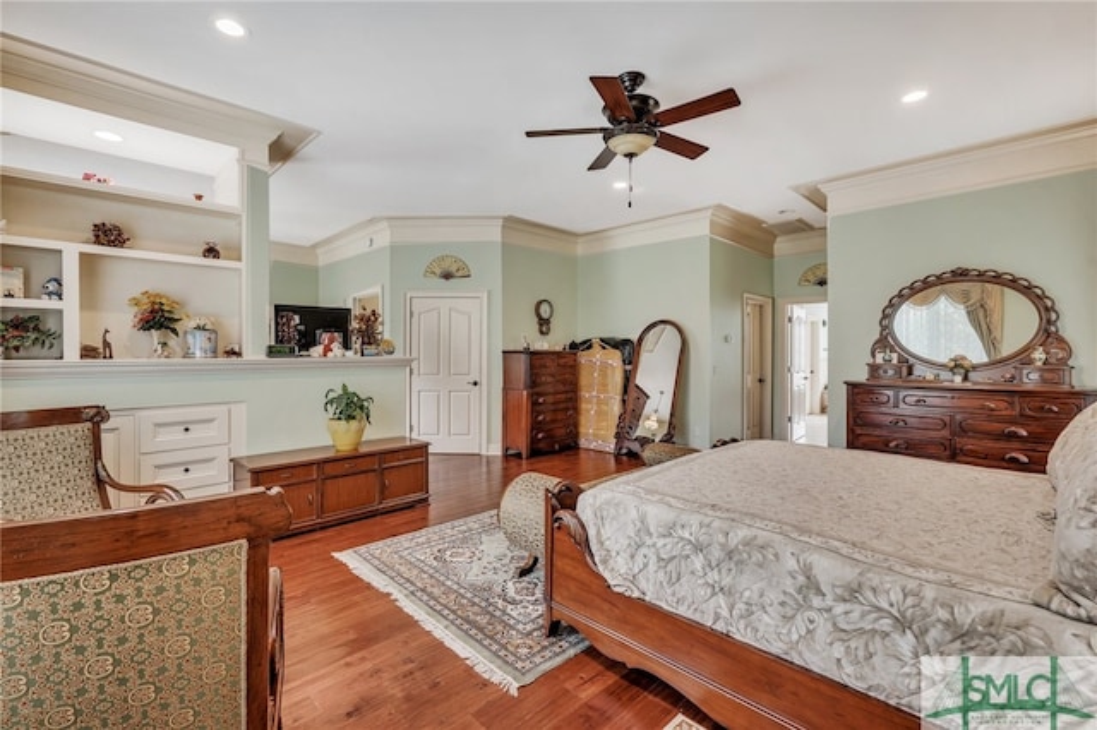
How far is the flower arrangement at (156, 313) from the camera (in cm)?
303.9
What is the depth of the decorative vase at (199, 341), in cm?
325.0
